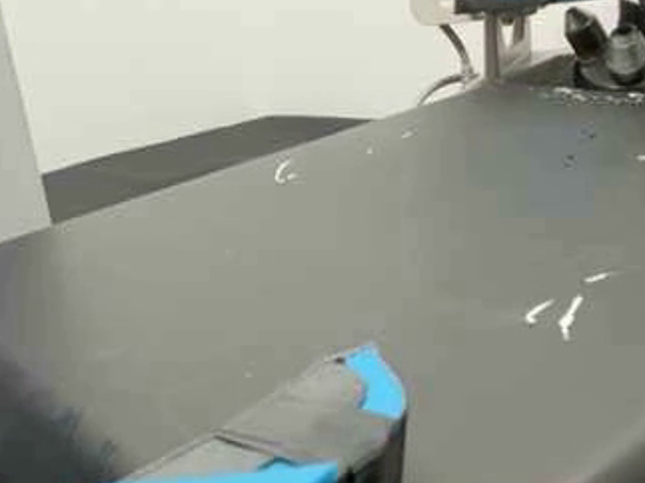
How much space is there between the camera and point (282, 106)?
51.15 inches

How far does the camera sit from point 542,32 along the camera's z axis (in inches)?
29.68

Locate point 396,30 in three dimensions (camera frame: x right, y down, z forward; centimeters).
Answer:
(9.6, -28.0, 122.2)

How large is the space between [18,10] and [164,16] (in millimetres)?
195

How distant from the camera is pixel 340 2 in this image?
123.0 cm

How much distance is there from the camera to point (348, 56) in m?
1.25

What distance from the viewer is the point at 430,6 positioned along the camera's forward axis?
71.7cm

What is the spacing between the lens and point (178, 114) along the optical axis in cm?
122.8

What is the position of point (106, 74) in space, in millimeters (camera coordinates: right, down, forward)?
(-282, -218, 1155)

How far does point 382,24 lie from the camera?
1224mm

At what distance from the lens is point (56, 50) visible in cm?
110.9

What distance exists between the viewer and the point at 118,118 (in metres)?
1.18

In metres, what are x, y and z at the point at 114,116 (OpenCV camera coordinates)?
(-0.276, -0.166, 1.175)
